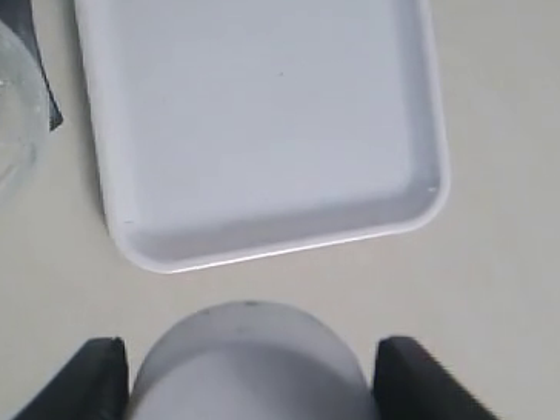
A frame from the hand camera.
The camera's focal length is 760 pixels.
- So which is further, the tray seen at (x=246, y=45) or pixel (x=336, y=379)? Tell me briefly.
- That would be the tray seen at (x=246, y=45).
